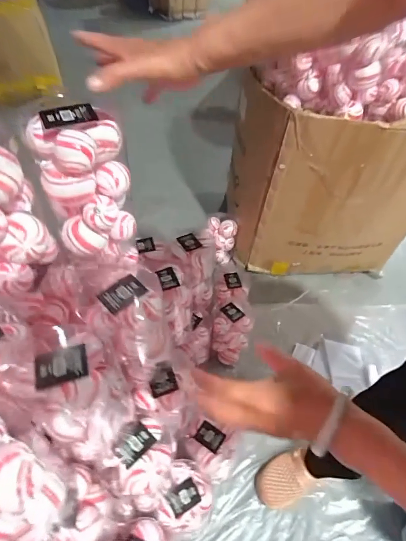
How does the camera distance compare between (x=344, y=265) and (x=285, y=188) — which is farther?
(x=344, y=265)

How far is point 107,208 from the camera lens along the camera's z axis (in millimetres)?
478

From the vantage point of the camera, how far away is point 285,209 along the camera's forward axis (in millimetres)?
1127

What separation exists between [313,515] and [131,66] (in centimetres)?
104.3

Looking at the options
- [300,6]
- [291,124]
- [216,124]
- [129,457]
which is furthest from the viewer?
[216,124]

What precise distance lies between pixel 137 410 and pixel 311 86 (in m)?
0.859

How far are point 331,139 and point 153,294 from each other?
0.681m

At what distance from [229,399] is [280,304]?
99.8 centimetres

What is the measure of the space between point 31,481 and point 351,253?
3.949ft

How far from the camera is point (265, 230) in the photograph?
122.7 centimetres

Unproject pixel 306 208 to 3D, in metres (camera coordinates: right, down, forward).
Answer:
(0.331, -0.199, 1.091)

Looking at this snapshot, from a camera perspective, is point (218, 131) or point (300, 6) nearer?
point (300, 6)

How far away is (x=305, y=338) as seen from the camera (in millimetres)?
1237

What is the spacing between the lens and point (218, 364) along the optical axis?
1.131m

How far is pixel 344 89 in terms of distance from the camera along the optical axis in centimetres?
81.2

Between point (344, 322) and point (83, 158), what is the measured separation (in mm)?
1151

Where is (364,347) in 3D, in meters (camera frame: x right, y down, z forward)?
(0.566, 0.272, 1.189)

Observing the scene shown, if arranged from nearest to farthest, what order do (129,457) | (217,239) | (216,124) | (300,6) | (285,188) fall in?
(300,6) → (129,457) → (285,188) → (217,239) → (216,124)

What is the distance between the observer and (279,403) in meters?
0.321

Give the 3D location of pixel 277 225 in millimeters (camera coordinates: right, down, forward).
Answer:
(261, -158, 1194)

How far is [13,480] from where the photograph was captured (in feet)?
1.175

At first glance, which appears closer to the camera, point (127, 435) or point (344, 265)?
point (127, 435)

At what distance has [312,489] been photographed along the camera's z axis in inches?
35.83
